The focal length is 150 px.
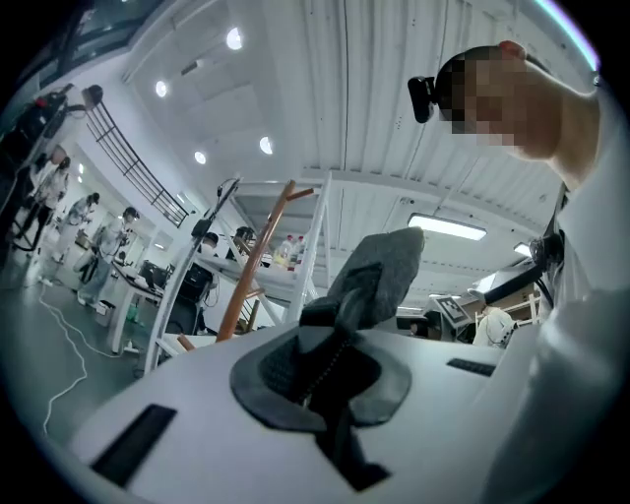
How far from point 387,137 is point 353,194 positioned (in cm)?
83.8

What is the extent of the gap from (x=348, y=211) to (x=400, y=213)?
29.93 inches

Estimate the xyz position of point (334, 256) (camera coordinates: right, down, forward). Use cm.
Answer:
(44.3, 14.0, 330.0)

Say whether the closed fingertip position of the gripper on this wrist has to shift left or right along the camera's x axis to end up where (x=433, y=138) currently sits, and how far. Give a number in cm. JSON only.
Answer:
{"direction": "right", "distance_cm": 111.2}

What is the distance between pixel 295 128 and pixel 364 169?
860mm

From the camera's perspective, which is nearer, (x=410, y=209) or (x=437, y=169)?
(x=437, y=169)

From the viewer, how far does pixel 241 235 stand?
2.167 ft

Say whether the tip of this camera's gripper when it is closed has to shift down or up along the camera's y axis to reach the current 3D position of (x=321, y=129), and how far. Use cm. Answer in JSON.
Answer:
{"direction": "up", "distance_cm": 123.0}

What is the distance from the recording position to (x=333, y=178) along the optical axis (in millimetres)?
1537

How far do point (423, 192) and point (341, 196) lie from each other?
3.411 ft

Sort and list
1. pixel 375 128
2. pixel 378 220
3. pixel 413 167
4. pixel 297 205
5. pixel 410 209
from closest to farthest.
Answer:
pixel 297 205
pixel 375 128
pixel 413 167
pixel 410 209
pixel 378 220

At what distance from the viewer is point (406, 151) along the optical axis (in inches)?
46.88

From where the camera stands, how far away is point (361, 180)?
1.493m

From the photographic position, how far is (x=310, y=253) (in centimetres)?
51.0

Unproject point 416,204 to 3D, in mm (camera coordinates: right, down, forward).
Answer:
(1372, -617, 1718)

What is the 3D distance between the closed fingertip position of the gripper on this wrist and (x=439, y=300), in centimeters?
24.2

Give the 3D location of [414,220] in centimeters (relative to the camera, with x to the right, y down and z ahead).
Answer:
(118.5, -34.5, 154.6)

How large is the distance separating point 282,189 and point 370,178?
1183mm

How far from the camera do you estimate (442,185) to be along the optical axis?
1.367 metres

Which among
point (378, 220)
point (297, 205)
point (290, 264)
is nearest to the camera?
point (290, 264)

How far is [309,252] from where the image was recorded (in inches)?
20.10

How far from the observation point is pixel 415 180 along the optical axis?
4.736ft

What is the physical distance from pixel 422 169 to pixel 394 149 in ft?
1.366

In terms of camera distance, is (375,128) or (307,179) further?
(307,179)

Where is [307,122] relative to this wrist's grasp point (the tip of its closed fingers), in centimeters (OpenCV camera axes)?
(-7.2, -127.8, 105.7)

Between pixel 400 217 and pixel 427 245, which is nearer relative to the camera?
pixel 400 217

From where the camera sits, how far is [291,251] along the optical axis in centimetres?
61.5
